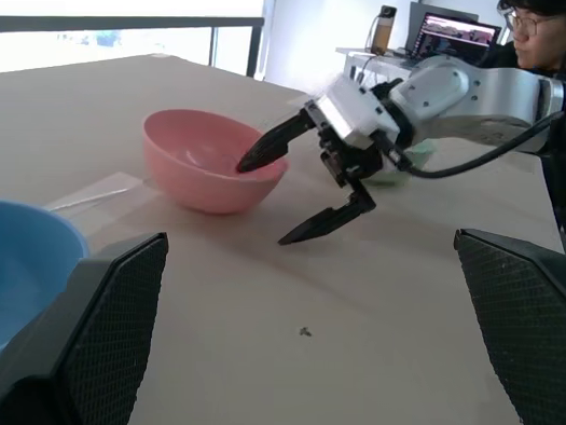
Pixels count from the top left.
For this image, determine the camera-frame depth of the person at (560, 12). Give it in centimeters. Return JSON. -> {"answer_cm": 89.8}
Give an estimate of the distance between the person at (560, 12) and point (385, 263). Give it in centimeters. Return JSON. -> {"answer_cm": 85.9}
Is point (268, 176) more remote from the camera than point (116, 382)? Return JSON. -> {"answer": true}
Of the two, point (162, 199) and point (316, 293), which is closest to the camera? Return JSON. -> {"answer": "point (316, 293)"}
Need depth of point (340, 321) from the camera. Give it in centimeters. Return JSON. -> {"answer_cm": 29.9}
